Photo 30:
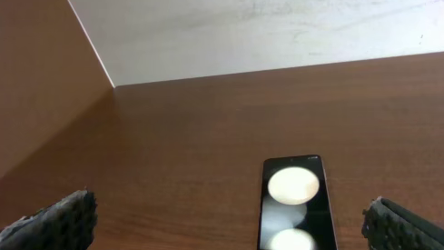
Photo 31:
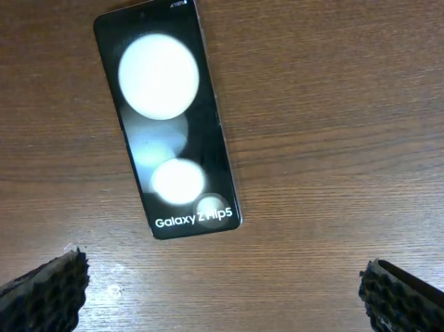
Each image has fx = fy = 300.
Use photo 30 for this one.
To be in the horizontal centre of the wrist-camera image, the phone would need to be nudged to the left.
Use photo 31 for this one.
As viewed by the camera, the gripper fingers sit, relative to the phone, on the right.
